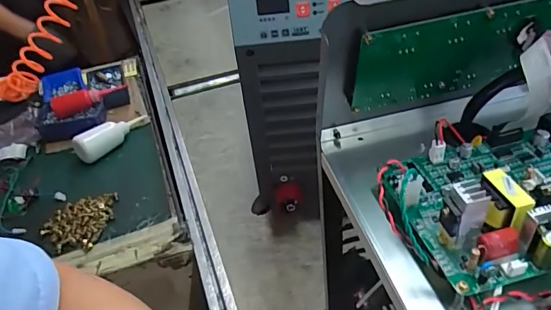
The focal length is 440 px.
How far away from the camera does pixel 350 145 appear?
41.0 centimetres

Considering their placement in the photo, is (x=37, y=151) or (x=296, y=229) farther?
(x=37, y=151)

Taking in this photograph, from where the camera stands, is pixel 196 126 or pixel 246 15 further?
pixel 196 126

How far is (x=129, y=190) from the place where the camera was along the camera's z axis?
865mm

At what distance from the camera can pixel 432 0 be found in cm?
29.7

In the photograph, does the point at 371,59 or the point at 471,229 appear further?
the point at 371,59

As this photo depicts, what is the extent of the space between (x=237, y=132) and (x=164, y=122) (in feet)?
0.621

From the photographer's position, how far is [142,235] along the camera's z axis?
0.760 meters

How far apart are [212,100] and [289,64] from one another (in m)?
0.610

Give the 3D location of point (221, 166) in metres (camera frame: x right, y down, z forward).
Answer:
(-0.114, 0.025, 0.915)

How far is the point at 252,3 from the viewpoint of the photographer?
0.534 meters

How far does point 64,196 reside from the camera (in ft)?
2.817

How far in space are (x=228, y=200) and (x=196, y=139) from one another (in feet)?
0.753

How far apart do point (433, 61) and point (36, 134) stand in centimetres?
96.1

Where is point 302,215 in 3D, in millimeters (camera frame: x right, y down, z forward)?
(47, 105, 758)

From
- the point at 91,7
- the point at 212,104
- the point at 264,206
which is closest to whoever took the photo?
the point at 264,206

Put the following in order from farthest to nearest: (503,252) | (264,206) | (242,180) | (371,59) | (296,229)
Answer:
(242,180), (296,229), (264,206), (371,59), (503,252)

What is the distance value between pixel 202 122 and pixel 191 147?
0.380ft

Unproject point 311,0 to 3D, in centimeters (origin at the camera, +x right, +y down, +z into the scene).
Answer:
(4.4, -18.8, 52.9)

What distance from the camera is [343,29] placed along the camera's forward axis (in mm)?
306

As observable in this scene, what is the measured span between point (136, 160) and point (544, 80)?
2.730 ft

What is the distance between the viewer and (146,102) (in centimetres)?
113.8

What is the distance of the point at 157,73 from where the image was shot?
4.245ft
